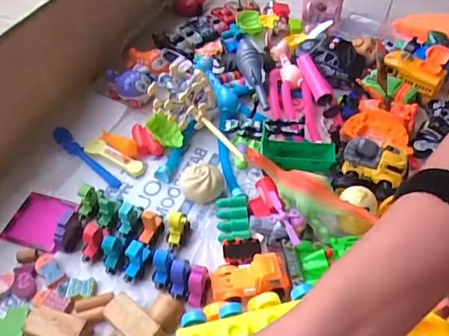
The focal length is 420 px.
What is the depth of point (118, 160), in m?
0.603
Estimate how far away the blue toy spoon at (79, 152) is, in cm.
60.7
